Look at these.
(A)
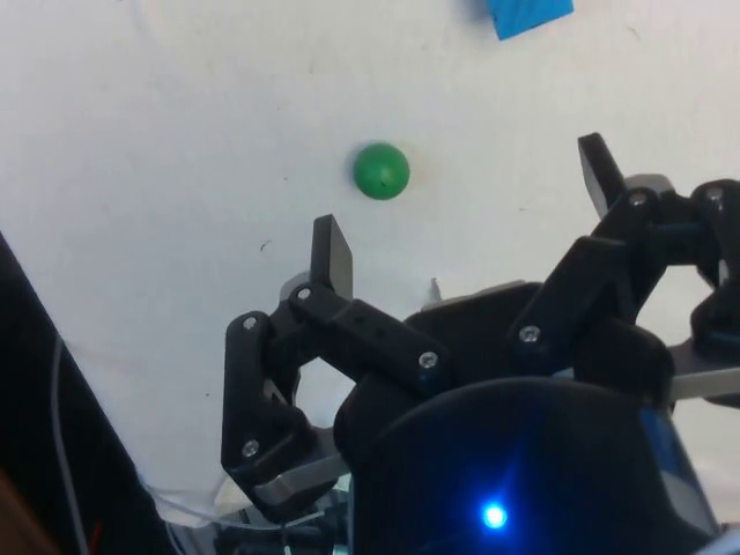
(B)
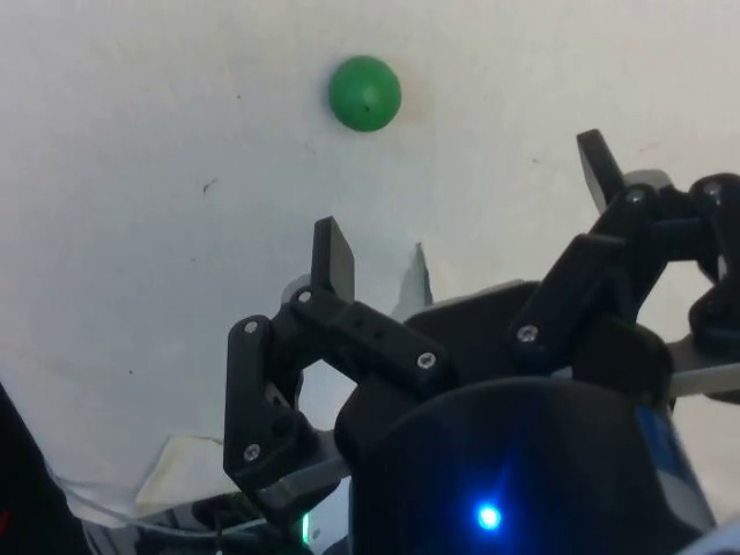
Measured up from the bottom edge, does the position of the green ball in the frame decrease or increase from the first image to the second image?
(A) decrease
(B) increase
(B) increase

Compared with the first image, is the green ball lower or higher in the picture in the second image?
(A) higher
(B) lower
(A) higher

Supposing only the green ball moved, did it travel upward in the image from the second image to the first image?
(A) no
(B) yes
(A) no

